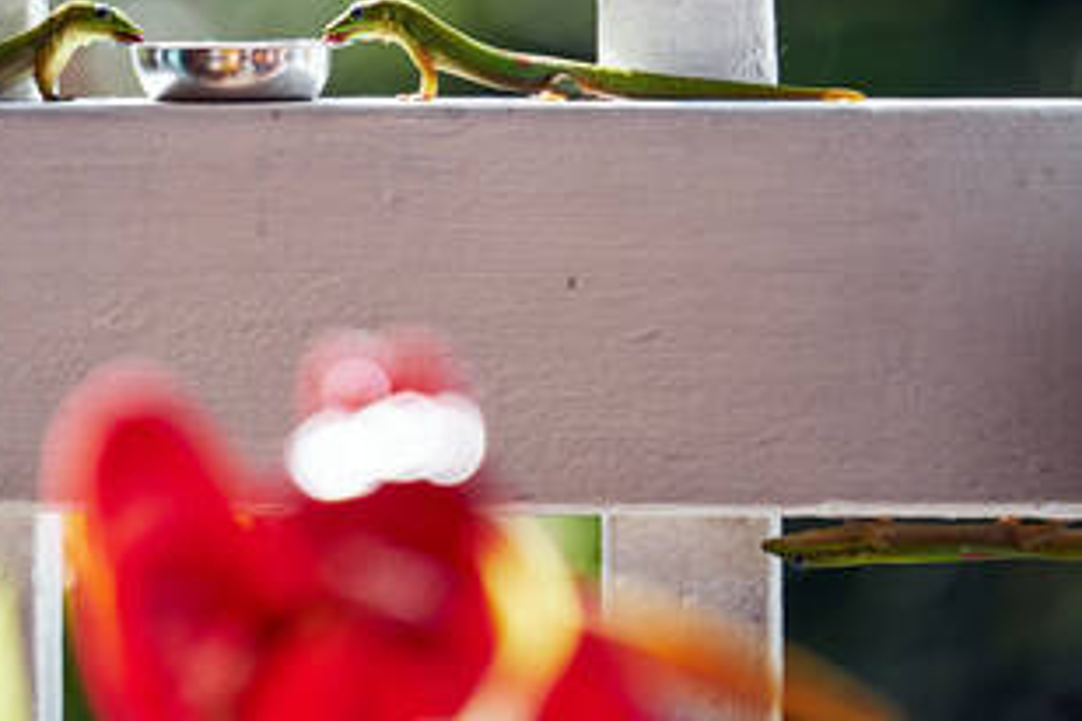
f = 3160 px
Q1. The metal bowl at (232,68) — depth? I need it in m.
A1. approx. 0.640 m

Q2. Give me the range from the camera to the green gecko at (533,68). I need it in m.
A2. approx. 0.761 m

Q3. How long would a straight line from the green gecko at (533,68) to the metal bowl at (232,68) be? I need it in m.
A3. approx. 0.142 m

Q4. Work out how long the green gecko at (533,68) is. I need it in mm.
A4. approx. 134 mm

